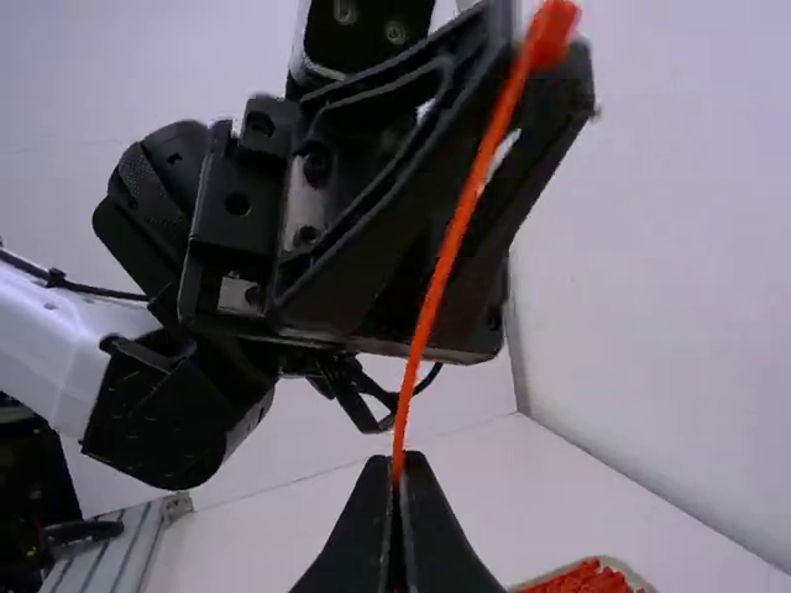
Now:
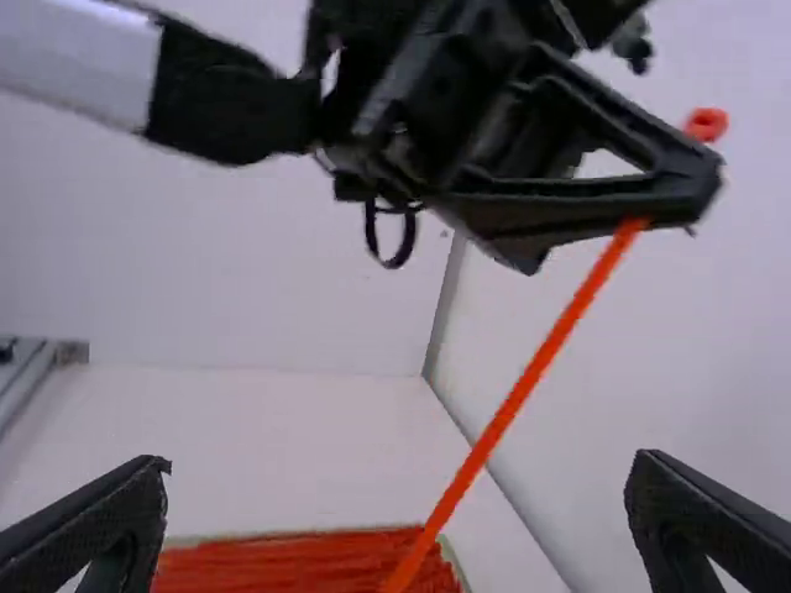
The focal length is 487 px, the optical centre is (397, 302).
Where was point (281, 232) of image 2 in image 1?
hidden
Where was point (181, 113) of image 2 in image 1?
moved
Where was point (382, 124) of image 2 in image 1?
moved
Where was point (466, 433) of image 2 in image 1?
[590, 450]
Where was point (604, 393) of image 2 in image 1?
[724, 341]
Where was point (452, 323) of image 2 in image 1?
[528, 345]
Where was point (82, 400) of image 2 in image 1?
[199, 550]
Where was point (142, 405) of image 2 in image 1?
[258, 535]
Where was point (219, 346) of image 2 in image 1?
[311, 452]
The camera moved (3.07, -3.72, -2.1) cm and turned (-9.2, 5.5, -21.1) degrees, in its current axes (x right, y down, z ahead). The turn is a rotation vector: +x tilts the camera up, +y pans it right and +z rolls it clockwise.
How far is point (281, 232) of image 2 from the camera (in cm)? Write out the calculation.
Match in image 1: hidden, so can't triangulate
Depth: about 82.1 cm
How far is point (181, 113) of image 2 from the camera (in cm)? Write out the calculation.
Match in image 1: it moved, so can't triangulate
Depth: about 22.4 cm
